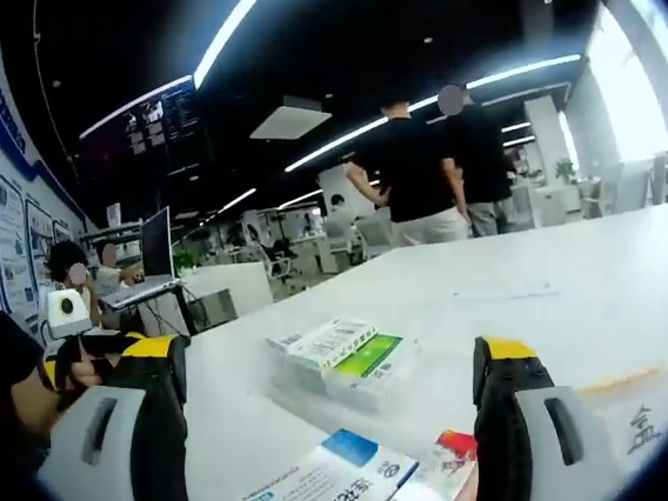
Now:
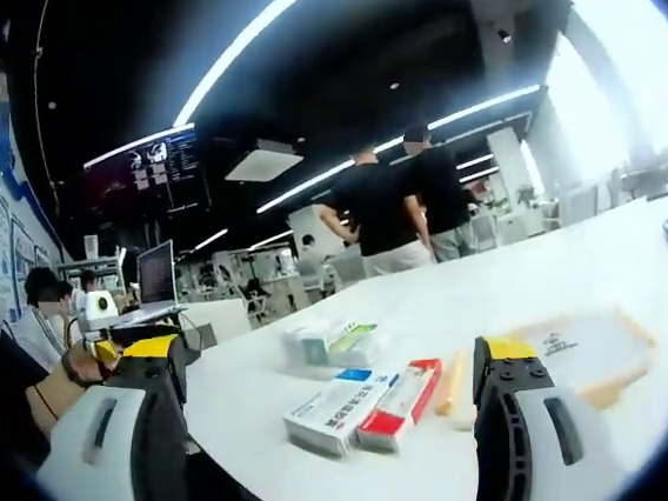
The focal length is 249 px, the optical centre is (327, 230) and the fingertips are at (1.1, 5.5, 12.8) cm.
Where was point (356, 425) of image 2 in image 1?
out of view
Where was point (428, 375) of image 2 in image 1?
[466, 473]
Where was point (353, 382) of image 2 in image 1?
[344, 465]
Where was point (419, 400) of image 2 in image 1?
out of view
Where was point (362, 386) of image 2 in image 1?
[355, 479]
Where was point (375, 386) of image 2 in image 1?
[376, 484]
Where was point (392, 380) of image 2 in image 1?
[405, 476]
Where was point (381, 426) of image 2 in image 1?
out of view
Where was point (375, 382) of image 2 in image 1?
[377, 476]
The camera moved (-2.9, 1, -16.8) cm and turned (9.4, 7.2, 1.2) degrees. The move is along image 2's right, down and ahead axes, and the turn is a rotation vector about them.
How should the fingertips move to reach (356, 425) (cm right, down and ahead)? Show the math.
Match in image 1: out of view, so can't triangulate
Depth by eye ~ 18.2 cm
Right of the camera ~ 2.8 cm
Down from the camera ~ 18.5 cm
Offset = (right, down, depth) - fingertips = (2.8, 18.5, 18.2) - (1.1, 5.5, 12.8) = (1.7, 13.0, 5.4) cm
Between the fingers? no
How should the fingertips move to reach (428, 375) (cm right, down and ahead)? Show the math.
Match in image 1: (466, 473)
Lens distortion: too large to triangulate
Depth by eye ~ 23.8 cm
Right of the camera ~ 11.8 cm
Down from the camera ~ 17.0 cm
Offset = (right, down, depth) - fingertips = (11.8, 17.0, 23.8) - (1.1, 5.5, 12.8) = (10.7, 11.5, 11.0) cm
Between the fingers? no
